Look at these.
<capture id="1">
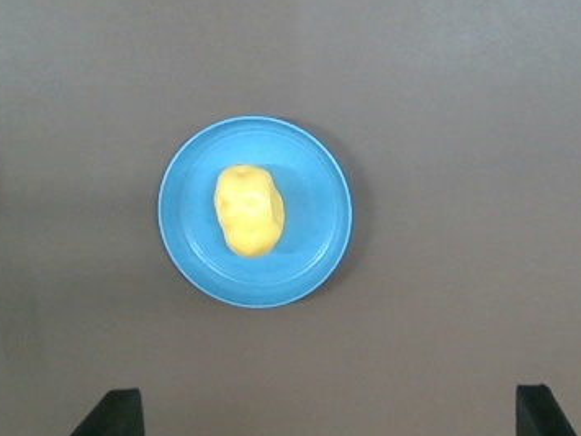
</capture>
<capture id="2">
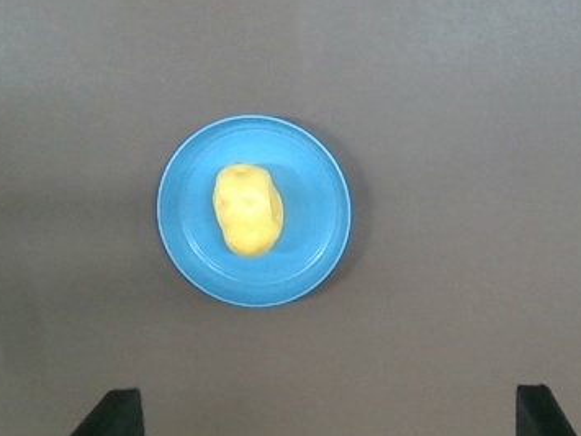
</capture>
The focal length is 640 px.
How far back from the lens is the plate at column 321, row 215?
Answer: 25.5 inches
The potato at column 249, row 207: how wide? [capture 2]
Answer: 2.6 inches
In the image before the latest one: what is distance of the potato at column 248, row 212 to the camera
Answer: 23.8 inches
